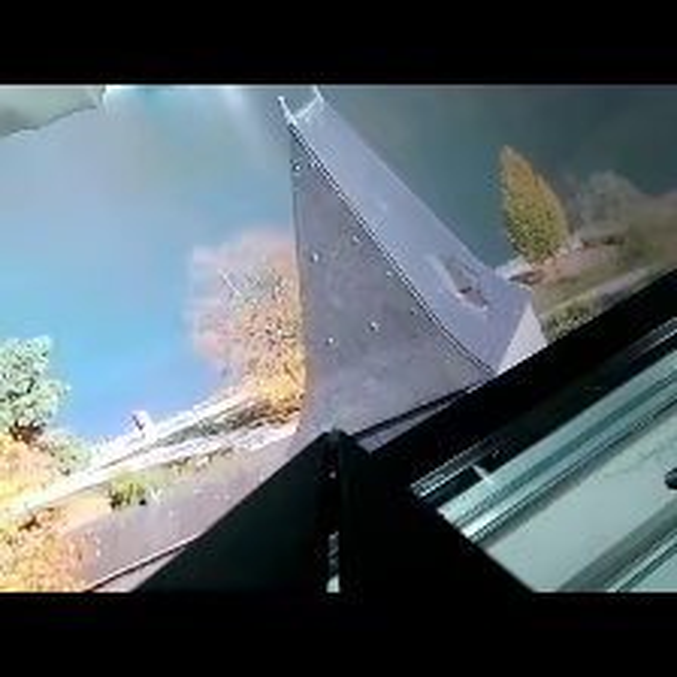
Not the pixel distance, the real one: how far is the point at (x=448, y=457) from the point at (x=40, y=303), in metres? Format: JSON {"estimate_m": 0.284}
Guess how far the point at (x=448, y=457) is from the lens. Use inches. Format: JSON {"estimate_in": 19.9}
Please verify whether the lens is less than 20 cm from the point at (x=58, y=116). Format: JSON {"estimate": false}
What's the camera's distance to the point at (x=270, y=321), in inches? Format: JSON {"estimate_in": 18.2}
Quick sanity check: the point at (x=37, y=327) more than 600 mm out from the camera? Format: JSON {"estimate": false}
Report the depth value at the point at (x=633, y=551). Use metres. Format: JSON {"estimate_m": 0.564}
